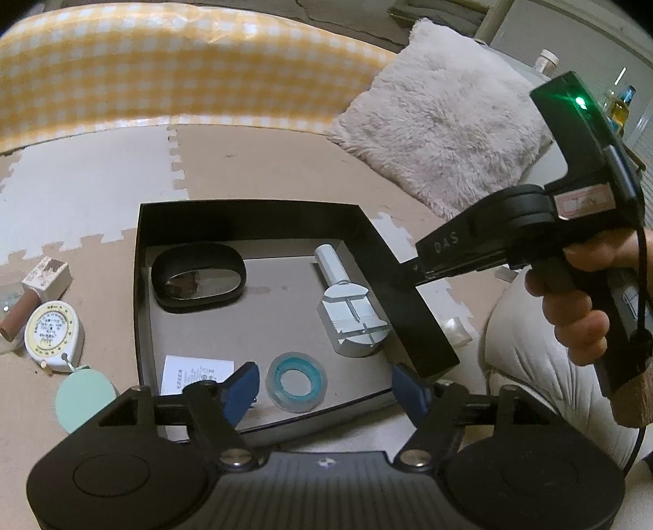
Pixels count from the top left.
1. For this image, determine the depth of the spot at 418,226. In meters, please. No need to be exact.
0.45 m
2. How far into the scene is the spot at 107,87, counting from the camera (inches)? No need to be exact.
12 in
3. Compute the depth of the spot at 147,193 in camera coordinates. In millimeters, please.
295 mm
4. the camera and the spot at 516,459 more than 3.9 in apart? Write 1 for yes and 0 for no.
0
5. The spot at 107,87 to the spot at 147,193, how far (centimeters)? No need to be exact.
25 cm
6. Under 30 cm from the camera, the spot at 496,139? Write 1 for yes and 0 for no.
0
